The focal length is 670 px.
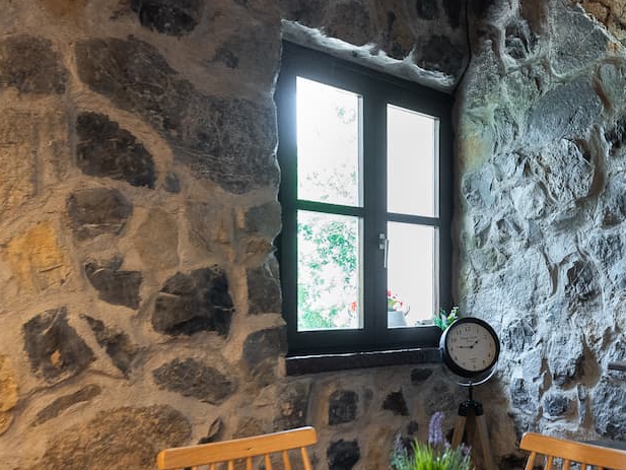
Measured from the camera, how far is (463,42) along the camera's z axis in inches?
115

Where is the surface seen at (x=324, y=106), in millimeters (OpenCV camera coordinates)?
(66, -484, 2690)

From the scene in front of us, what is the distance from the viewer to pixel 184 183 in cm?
221

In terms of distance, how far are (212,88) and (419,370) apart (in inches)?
50.2

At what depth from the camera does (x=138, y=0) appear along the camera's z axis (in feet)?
7.16

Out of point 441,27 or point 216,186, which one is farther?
point 441,27

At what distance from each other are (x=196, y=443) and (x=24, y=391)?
503 mm

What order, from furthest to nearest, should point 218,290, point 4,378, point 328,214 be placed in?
point 328,214, point 218,290, point 4,378

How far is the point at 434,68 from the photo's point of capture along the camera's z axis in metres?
2.83

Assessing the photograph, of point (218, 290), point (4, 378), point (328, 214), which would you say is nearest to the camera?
point (4, 378)

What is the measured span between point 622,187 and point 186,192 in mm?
1486

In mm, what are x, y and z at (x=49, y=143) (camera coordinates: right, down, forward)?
(-665, -228, 2017)

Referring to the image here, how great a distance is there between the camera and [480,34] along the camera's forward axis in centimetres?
291

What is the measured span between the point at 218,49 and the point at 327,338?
1.07 m

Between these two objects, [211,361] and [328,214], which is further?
[328,214]

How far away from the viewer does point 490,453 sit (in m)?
2.66

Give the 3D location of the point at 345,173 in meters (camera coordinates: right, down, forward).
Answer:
(0.15, -0.24, 2.72)

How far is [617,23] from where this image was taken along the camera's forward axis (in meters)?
2.35

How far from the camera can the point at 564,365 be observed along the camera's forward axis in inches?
95.0

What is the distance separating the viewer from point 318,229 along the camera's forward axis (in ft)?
8.61

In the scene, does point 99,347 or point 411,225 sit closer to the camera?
point 99,347

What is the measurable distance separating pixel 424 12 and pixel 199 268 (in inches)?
55.9

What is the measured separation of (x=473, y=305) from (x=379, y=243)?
1.69 ft
